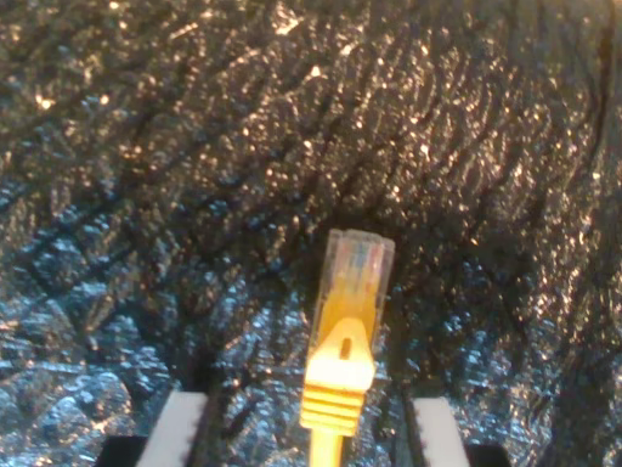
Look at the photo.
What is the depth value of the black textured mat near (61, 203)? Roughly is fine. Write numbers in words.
thirteen centimetres
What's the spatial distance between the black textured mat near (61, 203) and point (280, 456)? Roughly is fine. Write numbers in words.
seven centimetres
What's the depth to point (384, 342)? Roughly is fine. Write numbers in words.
fifteen centimetres
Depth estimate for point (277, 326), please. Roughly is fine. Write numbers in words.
fourteen centimetres
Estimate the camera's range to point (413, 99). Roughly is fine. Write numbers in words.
fourteen centimetres
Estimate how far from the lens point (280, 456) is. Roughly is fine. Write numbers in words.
fifteen centimetres
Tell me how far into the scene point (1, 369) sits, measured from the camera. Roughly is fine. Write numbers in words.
fourteen centimetres
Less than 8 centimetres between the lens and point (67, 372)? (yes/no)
no
